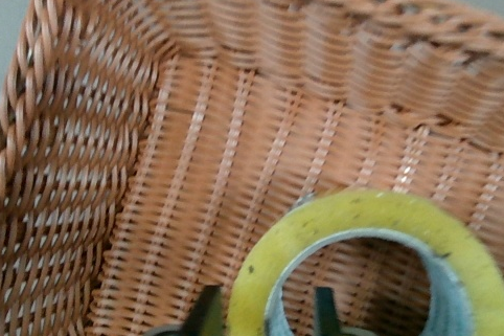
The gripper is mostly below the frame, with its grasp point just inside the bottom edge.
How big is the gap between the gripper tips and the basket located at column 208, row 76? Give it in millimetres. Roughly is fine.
Approximately 127 millimetres
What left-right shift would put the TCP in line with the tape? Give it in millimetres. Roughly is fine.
Right: 81 millimetres
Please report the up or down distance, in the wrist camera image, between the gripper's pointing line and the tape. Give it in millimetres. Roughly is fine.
Up: 5 millimetres
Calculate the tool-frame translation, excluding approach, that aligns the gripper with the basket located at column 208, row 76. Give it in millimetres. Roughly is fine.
Left: 34 millimetres; up: 107 millimetres
